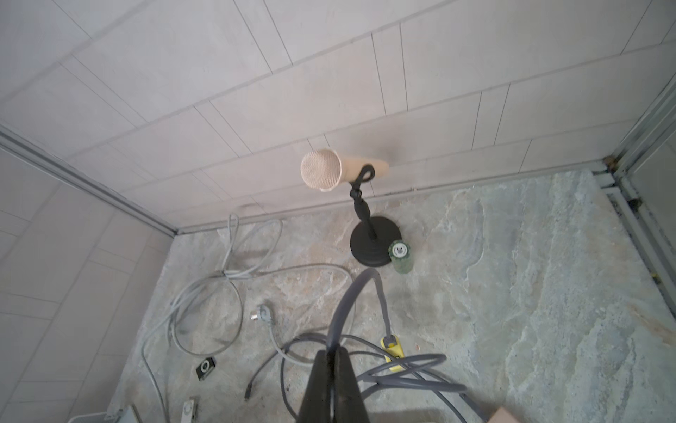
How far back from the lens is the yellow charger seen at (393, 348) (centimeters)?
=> 43.3 cm
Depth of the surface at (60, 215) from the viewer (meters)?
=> 0.600 m
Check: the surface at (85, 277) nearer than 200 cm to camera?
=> yes
